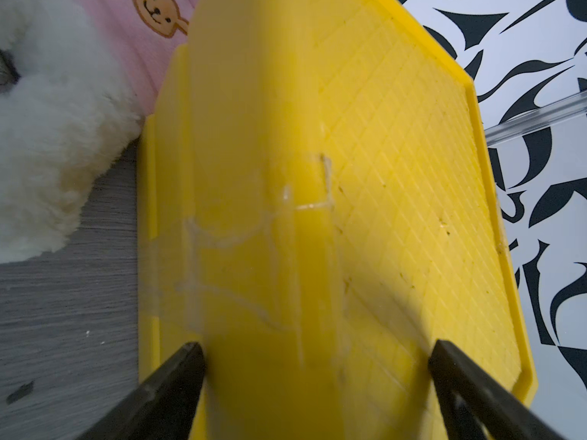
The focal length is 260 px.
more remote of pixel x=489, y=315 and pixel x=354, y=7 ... pixel x=489, y=315
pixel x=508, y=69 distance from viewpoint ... 17.3 in
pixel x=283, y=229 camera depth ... 2.5 in
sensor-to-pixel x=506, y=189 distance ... 24.3 in
